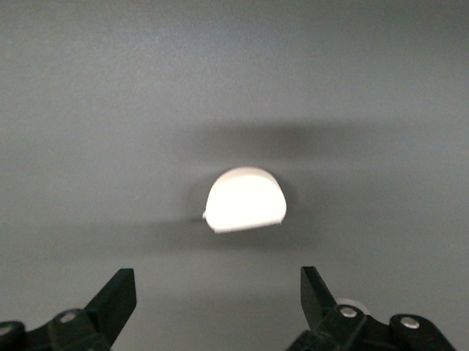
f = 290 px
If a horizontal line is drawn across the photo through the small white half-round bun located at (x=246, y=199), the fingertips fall below it.
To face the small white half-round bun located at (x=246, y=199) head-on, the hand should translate 1.8 cm right and 3.9 cm up.
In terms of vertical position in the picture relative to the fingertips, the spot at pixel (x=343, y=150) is further up.
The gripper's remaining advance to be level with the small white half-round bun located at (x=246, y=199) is 7.1 cm.
